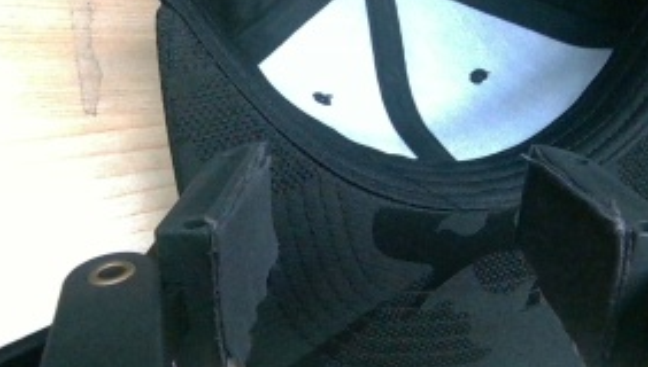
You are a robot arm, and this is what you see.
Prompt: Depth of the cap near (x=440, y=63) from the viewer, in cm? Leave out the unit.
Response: 23.9

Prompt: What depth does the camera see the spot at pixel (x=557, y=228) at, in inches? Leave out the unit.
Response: 3.5

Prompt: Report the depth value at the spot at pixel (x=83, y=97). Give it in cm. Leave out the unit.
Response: 20.4

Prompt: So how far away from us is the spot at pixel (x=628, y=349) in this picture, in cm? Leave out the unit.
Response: 7.4

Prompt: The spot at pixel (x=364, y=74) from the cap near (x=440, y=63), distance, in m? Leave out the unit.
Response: 0.038

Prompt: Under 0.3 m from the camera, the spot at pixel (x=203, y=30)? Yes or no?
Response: Yes.

